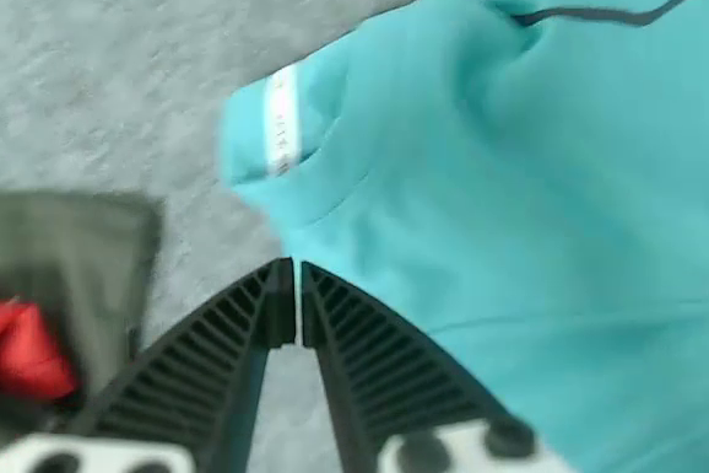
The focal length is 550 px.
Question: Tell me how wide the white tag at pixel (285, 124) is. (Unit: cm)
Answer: 1.3 cm.

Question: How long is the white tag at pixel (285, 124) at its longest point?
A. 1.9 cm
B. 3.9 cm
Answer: B. 3.9 cm

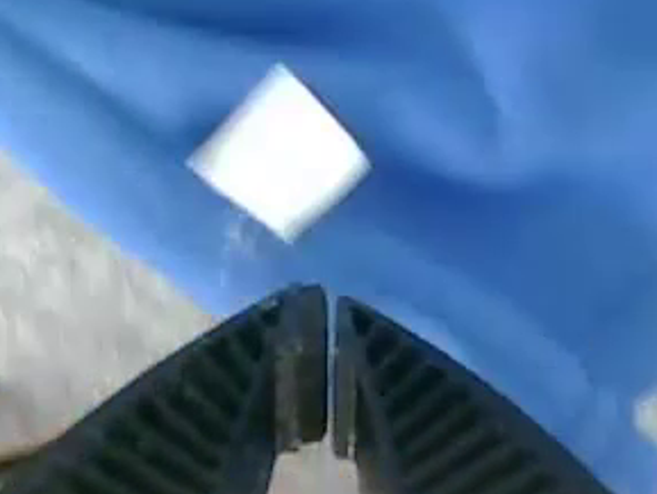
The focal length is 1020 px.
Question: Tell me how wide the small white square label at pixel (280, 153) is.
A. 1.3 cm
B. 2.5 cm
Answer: B. 2.5 cm

